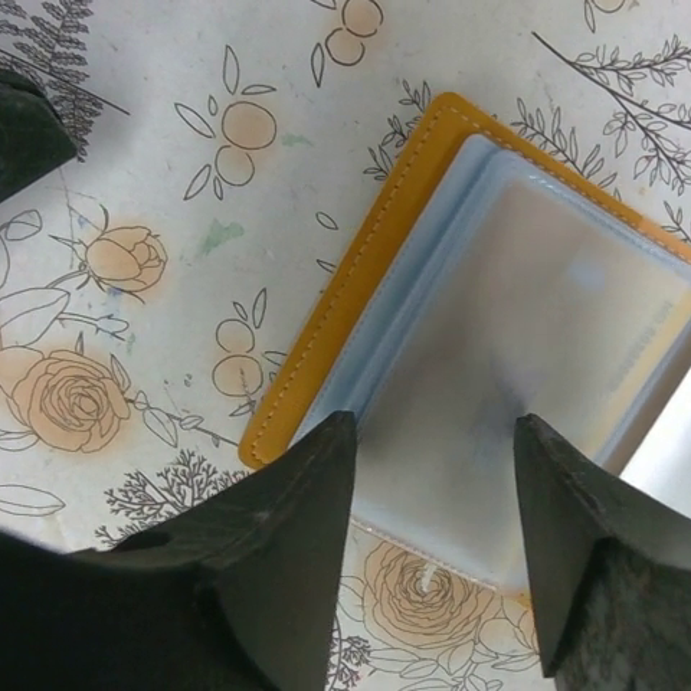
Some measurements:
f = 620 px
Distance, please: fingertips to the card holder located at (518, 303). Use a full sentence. The distance from the fingertips to the card holder located at (518, 303) is 3.7 centimetres.
